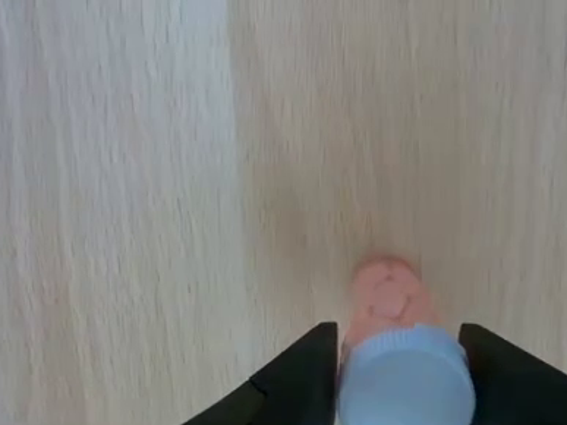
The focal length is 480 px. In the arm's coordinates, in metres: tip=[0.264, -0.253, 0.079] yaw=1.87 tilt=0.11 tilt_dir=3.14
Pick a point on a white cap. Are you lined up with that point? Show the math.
White cap: pixel (405, 390)
Going straight down, the gripper lands at: (399, 350)
Error right in the image ≈ -0.002 m
Error up in the image ≈ 0.001 m
Image right, in the arm's axes = (cos(yaw), sin(yaw)) = (cos(1.87), sin(1.87)) = (-0.295, 0.956)
Image up, in the arm's axes = (-sin(yaw), cos(yaw)) = (-0.956, -0.295)
Move = error right × image right + error up × image up = -0.002 × (-0.295, 0.956) + 0.001 × (-0.956, -0.295) = (0.000, -0.002) m
Target = tip + move = (0.264, -0.253) + (0.000, -0.002) = (0.264, -0.255) m
Length of the move = √(0.000² + (-0.002)²) = 0.002 m
Lined up (within 0.02 m)? 0.002 < 0.02, so yes
